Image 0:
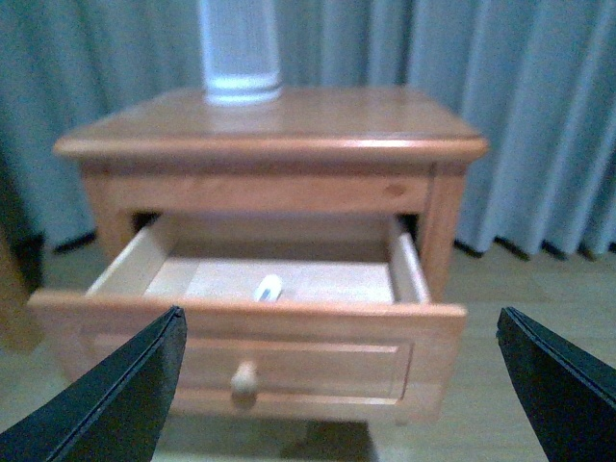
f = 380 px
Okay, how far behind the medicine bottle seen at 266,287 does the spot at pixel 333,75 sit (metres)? 0.390 m
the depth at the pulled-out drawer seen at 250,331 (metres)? 0.314 m
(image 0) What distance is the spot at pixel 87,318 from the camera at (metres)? 0.347 m
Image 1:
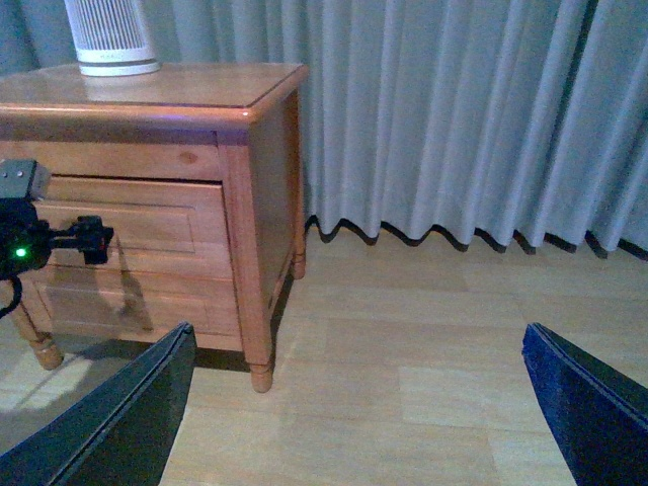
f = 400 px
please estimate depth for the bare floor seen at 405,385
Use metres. 0.747 m
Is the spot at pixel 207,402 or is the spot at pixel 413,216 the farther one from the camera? the spot at pixel 413,216
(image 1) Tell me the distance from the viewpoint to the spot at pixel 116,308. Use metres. 0.624 m
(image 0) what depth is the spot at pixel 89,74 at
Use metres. 0.978 m
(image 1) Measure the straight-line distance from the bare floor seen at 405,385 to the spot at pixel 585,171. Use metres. 0.732 m
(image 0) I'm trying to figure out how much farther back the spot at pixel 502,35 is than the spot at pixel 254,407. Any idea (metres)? 0.489 m
